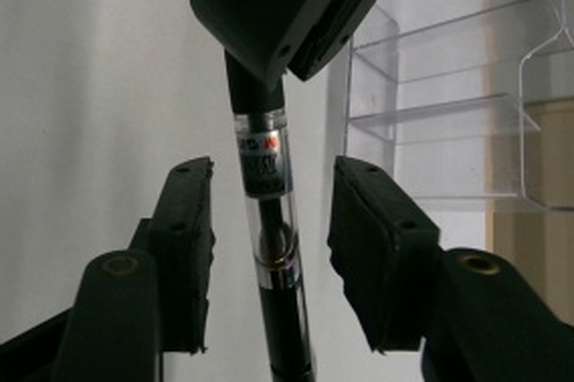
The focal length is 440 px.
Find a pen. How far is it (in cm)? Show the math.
Position in the image: (255, 98)
Edge pixels: (251, 233), (295, 226)
Size in pixels = √((295 - 251)² + (233 - 226)²) = 45 px
Actual size ≈ 1.0 cm
Distance = focal length · actual size / size in pixels = 440 · 1.0 / 45 = 9.8 cm
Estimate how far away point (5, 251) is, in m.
0.121
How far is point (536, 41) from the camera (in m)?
0.178
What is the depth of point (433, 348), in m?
0.068
